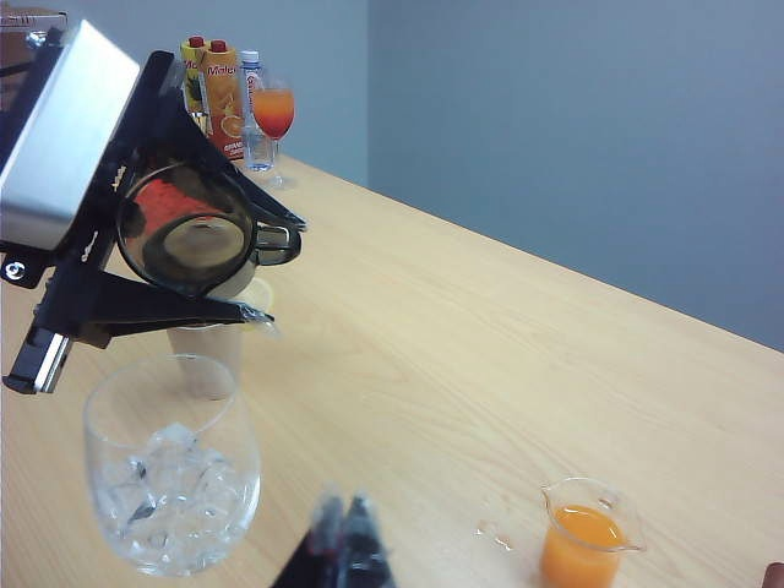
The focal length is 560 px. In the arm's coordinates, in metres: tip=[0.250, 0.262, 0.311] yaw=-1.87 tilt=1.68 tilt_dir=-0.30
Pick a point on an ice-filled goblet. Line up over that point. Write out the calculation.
Ice-filled goblet: pixel (169, 472)
Spot straight below the gripper: below the picture
Error right in the picture ≈ -0.091 m
Error up in the picture ≈ 0.123 m
Picture right, in the arm's axes = (cos(yaw), sin(yaw)) = (cos(-1.87), sin(-1.87)) = (-0.295, -0.956)
Picture up, in the arm's axes = (-sin(yaw), cos(yaw)) = (0.956, -0.295)
Move = error right × picture right + error up × picture up = -0.091 × (-0.295, -0.956) + 0.123 × (0.956, -0.295) = (0.144, 0.051) m
New position = tip + move = (0.250, 0.262) + (0.144, 0.051) = (0.394, 0.313) m
Distance to move = √(0.144² + 0.051²) = 0.153 m
Lined up already (within 0.02 m)? 0.153 ≥ 0.02, so no
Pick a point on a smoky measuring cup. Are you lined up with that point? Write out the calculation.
Smoky measuring cup: pixel (188, 239)
Spot straight below the gripper: below the picture
Error right in the picture ≈ -0.091 m
Error up in the picture ≈ 0.174 m
Picture right, in the arm's axes = (cos(yaw), sin(yaw)) = (cos(-1.87), sin(-1.87)) = (-0.295, -0.956)
Picture up, in the arm's axes = (-sin(yaw), cos(yaw)) = (0.956, -0.295)
Move = error right × picture right + error up × picture up = -0.091 × (-0.295, -0.956) + 0.174 × (0.956, -0.295) = (0.193, 0.036) m
New position = tip + move = (0.250, 0.262) + (0.193, 0.036) = (0.443, 0.298) m
Distance to move = √(0.193² + 0.036²) = 0.196 m
Lined up (within 0.02 m)? 0.196 ≥ 0.02, so no
